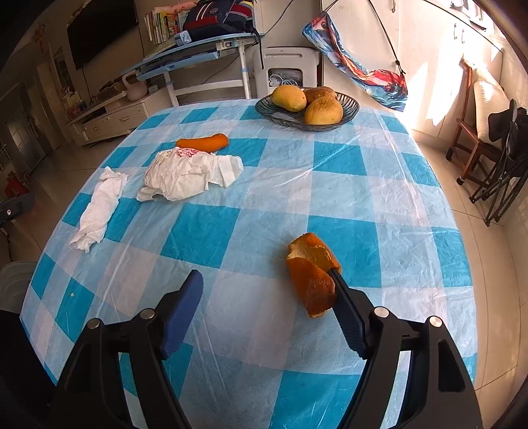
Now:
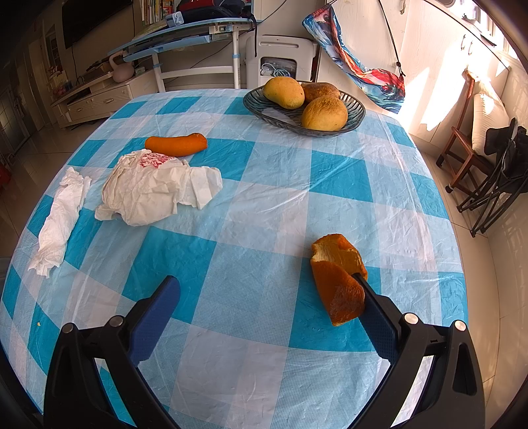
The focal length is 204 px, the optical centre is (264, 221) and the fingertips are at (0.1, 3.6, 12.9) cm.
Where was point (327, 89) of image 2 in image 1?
[324, 92]
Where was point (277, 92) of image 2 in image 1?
[283, 98]
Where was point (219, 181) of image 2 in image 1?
[241, 165]
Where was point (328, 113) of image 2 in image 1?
[325, 110]
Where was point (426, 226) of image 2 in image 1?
[417, 191]
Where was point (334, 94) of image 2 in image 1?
[331, 95]
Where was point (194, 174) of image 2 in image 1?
[221, 160]
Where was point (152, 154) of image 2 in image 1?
[185, 148]
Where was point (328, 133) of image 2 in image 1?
[326, 127]
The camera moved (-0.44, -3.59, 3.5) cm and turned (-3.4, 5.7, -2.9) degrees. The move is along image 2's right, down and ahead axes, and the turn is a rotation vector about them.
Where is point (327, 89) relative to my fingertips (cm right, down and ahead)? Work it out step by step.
Same point in image 1: (324, 92)
Lens distortion: too large to triangulate
Depth by eye ≈ 20.9 cm
Right of the camera ≈ 7.9 cm
Down from the camera ≈ -16.6 cm
Offset = (right, down, depth) - fingertips = (7.9, -16.6, 20.9) - (0.1, 3.6, 12.9) = (7.8, -20.2, 8.0) cm
If I closed now, would that point be between the fingertips? no
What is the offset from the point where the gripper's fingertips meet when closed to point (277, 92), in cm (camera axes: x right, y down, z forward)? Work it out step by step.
Same point in image 1: (283, 98)
Lens distortion: too large to triangulate
Depth by eye ≈ 21.7 cm
Right of the camera ≈ 1.6 cm
Down from the camera ≈ -16.1 cm
Offset = (right, down, depth) - fingertips = (1.6, -16.1, 21.7) - (0.1, 3.6, 12.9) = (1.5, -19.7, 8.8) cm
If I closed now, would that point be between the fingertips? no
